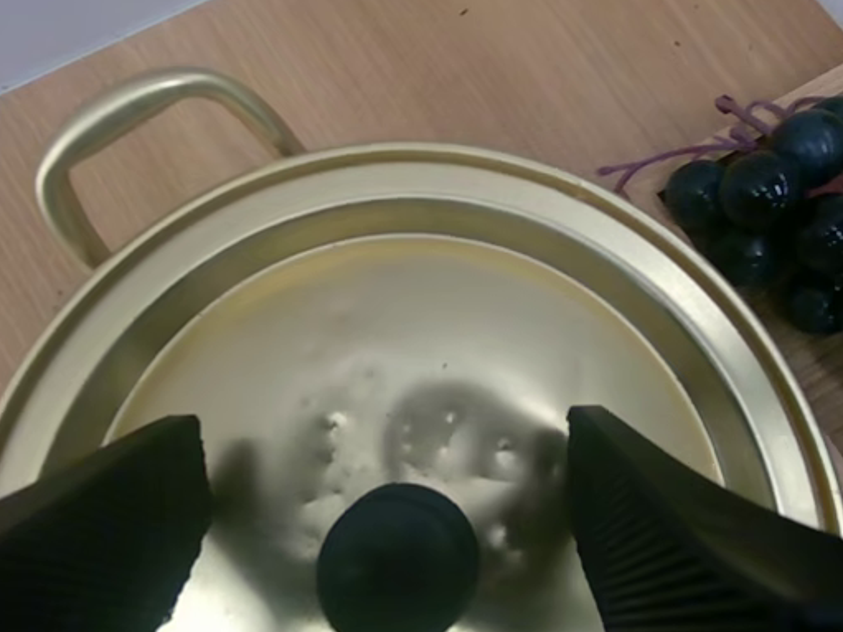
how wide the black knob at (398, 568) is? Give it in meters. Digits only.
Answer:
0.026
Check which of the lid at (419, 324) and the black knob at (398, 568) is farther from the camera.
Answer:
lid
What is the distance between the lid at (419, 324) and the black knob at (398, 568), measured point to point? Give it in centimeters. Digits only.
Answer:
5.4
